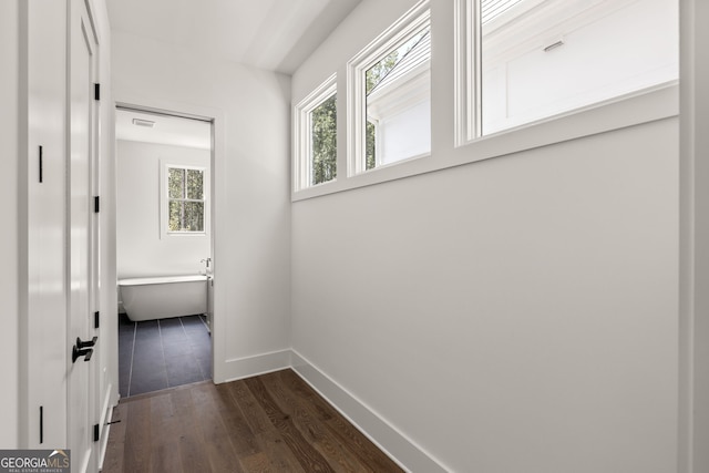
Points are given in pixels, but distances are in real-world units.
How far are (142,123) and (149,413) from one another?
3.70m

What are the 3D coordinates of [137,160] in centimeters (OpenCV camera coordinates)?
(-341, -120, 558)

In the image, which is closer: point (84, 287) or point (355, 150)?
point (84, 287)

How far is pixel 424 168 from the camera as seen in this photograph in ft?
5.93

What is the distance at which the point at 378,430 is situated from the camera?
2139 mm

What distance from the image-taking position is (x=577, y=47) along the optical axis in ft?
4.22

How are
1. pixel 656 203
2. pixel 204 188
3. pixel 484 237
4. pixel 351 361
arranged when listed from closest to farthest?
1. pixel 656 203
2. pixel 484 237
3. pixel 351 361
4. pixel 204 188

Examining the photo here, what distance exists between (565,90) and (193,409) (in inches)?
115

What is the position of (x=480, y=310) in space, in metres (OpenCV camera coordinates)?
(0.54, 0.32, 1.54)

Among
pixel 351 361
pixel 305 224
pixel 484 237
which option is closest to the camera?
pixel 484 237

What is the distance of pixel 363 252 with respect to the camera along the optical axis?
7.61ft

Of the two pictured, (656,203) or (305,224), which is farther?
(305,224)

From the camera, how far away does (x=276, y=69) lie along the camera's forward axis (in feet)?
10.7

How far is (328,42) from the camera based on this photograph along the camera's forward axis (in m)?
2.76

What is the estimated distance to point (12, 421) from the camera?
679 millimetres

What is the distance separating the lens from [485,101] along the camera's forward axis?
164 centimetres

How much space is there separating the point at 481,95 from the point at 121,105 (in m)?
2.60

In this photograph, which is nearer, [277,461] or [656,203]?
[656,203]

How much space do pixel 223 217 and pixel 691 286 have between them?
3018 millimetres

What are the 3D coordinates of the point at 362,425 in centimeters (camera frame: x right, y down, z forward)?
(5, 122, 228)

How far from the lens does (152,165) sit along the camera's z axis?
5691 mm

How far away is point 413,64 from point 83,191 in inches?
71.2

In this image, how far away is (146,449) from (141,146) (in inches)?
193
